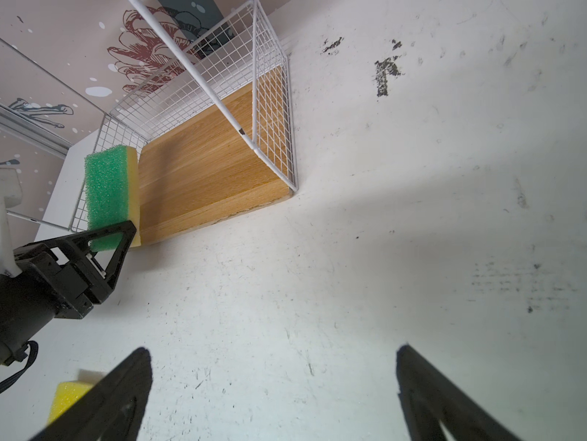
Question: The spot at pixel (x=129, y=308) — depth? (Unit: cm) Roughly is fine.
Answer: The camera is separated from the spot at pixel (x=129, y=308) by 32 centimetres.

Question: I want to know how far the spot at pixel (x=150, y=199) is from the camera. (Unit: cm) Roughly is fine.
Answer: As far as I can tell, the spot at pixel (x=150, y=199) is 36 centimetres from the camera.

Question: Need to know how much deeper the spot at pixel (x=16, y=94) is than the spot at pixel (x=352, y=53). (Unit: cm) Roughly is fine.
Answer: Along the viewing axis, the spot at pixel (x=16, y=94) lies beyond the spot at pixel (x=352, y=53) by 25 centimetres.

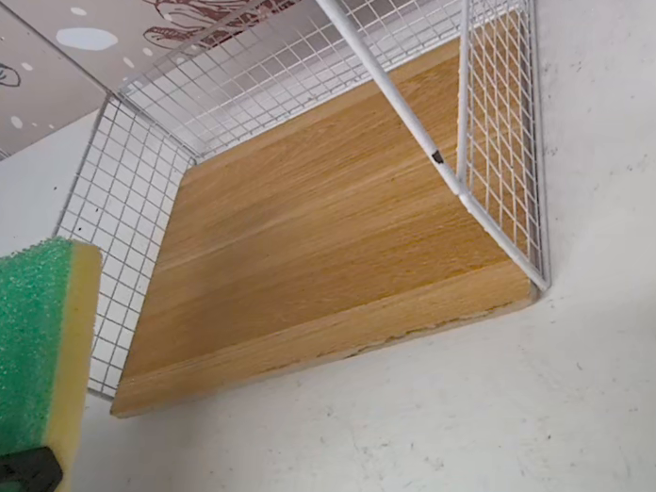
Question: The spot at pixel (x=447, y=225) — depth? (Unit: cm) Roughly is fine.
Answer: The camera is separated from the spot at pixel (x=447, y=225) by 32 centimetres.

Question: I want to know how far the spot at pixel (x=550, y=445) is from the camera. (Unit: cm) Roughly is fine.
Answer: As far as I can tell, the spot at pixel (x=550, y=445) is 24 centimetres from the camera.

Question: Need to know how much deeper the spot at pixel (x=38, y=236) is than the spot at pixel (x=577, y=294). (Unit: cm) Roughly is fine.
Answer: Along the viewing axis, the spot at pixel (x=38, y=236) lies beyond the spot at pixel (x=577, y=294) by 43 centimetres.

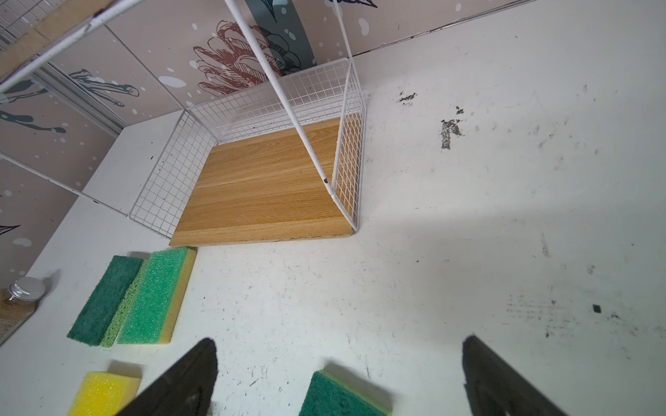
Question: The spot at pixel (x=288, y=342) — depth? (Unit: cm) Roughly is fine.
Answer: The camera is separated from the spot at pixel (x=288, y=342) by 27 centimetres.

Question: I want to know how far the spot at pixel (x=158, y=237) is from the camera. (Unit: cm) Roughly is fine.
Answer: As far as I can tell, the spot at pixel (x=158, y=237) is 43 centimetres from the camera.

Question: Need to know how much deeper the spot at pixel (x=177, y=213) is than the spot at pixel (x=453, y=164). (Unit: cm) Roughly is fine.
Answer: Along the viewing axis, the spot at pixel (x=177, y=213) lies beyond the spot at pixel (x=453, y=164) by 15 centimetres.

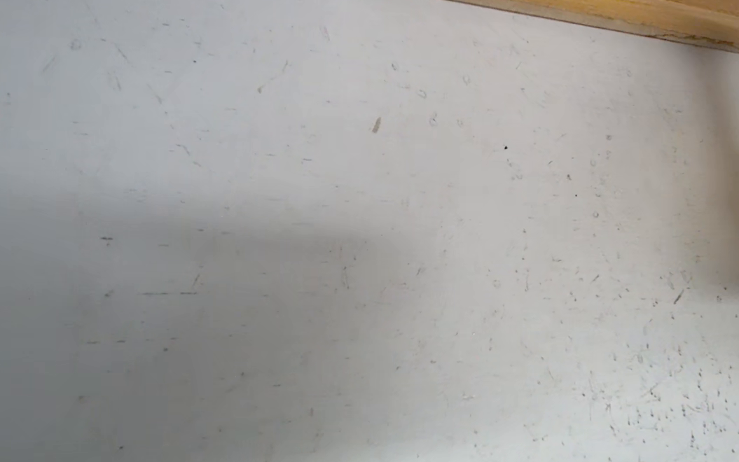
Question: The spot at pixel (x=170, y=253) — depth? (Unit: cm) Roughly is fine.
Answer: The camera is separated from the spot at pixel (x=170, y=253) by 20 centimetres.

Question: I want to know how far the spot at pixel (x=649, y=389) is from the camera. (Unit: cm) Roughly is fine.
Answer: As far as I can tell, the spot at pixel (x=649, y=389) is 22 centimetres from the camera.

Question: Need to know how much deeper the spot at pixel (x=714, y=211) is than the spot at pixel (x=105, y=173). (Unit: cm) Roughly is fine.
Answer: Along the viewing axis, the spot at pixel (x=714, y=211) lies beyond the spot at pixel (x=105, y=173) by 5 centimetres.

